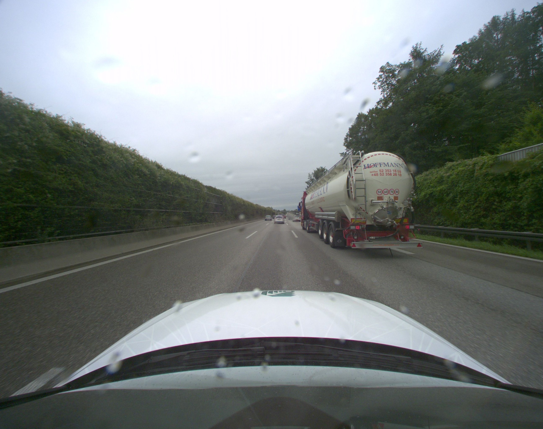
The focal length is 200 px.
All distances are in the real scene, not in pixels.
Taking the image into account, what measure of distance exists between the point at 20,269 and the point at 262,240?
905cm

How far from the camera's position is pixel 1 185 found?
5.18 meters

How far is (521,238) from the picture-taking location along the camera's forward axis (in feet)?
25.3

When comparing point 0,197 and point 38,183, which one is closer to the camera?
point 0,197

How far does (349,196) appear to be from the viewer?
6.89 metres

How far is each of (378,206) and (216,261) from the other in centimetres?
551

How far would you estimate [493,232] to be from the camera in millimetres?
8722

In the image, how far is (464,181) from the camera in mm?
11396

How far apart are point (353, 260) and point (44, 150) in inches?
391

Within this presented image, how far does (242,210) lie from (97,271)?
31845 mm

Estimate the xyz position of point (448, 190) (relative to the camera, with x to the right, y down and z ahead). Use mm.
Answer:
(10696, -1358, 12520)

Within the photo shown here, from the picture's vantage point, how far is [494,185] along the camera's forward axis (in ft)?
32.7

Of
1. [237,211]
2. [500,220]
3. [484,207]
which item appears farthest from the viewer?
[237,211]

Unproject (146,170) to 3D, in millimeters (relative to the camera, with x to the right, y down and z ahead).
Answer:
(-6690, -2180, 10552)

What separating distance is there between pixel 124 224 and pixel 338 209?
1009cm

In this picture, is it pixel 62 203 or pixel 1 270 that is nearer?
pixel 1 270

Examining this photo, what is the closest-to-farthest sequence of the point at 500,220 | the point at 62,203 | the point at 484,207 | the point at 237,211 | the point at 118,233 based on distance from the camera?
the point at 62,203, the point at 118,233, the point at 500,220, the point at 484,207, the point at 237,211

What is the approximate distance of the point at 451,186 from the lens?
12.2 meters

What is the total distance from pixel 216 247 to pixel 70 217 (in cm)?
526

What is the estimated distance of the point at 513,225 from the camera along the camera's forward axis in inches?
373

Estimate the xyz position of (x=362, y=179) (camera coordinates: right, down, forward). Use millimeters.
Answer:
(2676, -1037, 6266)

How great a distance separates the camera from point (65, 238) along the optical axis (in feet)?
22.2

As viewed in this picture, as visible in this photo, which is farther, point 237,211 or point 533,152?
point 237,211
